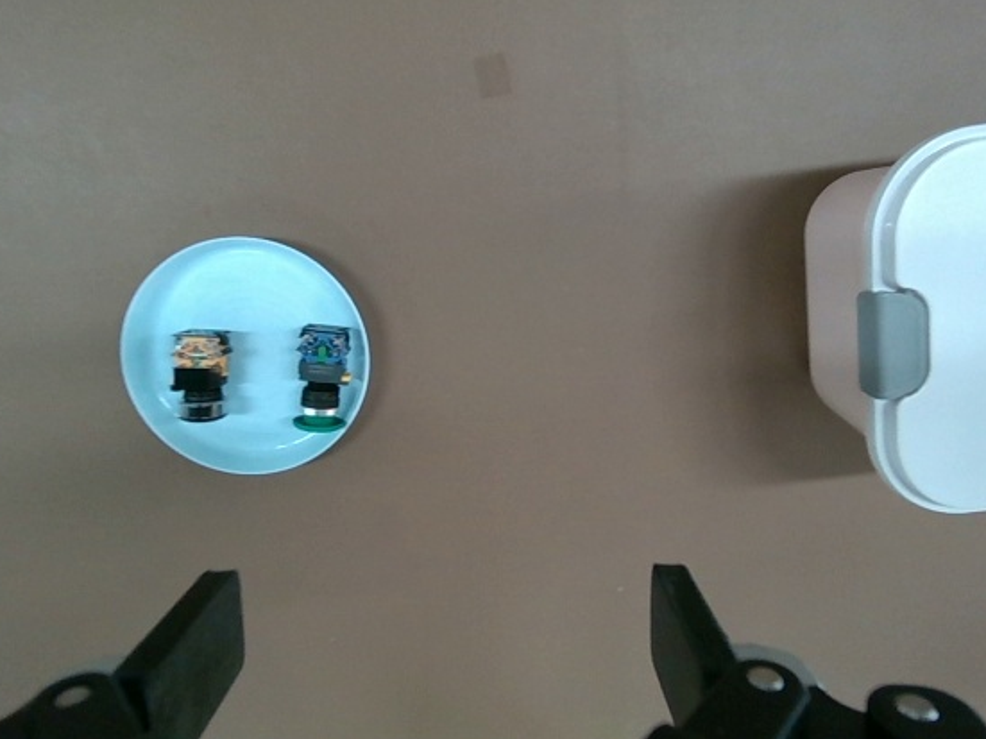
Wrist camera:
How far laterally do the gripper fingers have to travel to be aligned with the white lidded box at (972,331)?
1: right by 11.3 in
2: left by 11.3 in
1: right by 11.3 in
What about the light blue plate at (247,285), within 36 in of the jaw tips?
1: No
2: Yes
2: Yes
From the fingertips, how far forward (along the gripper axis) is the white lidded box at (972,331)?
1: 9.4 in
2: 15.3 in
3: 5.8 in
1: 9.4 in
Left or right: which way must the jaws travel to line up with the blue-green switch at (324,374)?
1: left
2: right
1: left
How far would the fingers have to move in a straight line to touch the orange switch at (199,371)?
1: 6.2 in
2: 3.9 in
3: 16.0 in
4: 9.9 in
3: 16.0 in
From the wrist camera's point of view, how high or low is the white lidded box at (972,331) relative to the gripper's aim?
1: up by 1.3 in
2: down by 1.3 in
1: up by 1.3 in
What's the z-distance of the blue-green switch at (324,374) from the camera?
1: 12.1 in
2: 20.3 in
2: 20.3 in
